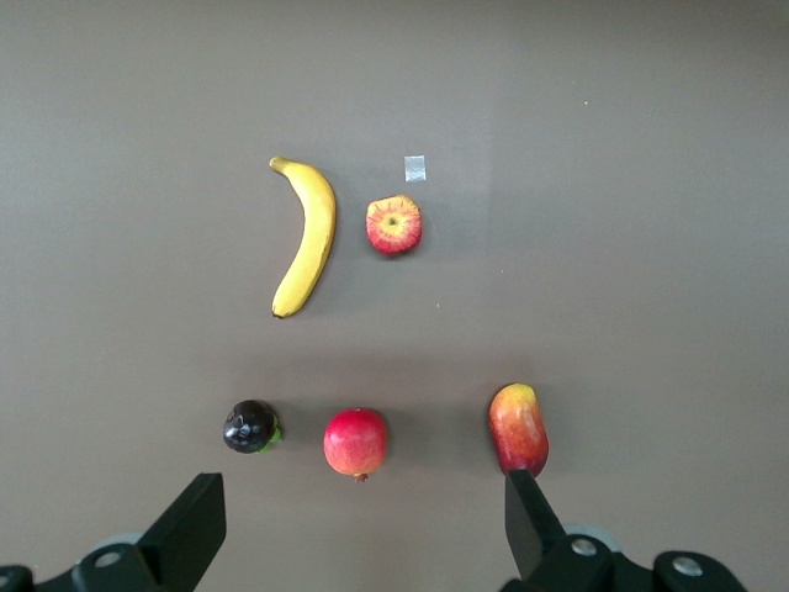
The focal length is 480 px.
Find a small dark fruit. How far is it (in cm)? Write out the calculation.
Position in the image: (252, 426)
Edges: (228, 446), (271, 407)
Span in the image = √((271 − 228)² + (446 − 407)²) = 58 px
Physical span ≈ 6.5 cm
Distance from the camera = focal length × physical span ÷ span in the image = 480 × 6.5 ÷ 58 = 53.8 cm
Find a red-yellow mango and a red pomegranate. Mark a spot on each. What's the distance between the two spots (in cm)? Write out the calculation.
Red-yellow mango: at (518, 428), depth ≈ 55.4 cm
Red pomegranate: at (355, 442), depth ≈ 54.4 cm
Gap in the image plane ≈ 18.8 cm
Depth gap = 55.4 − 54.4 = 1.0 cm
Distance = √(gap in the image plane² + depth gap²) = √(18.8² + 1.0²) = 18.8 cm
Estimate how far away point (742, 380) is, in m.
0.593
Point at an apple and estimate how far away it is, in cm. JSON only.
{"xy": [395, 225], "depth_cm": 54.0}
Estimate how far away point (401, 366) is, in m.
0.603
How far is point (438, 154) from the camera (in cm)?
56.9
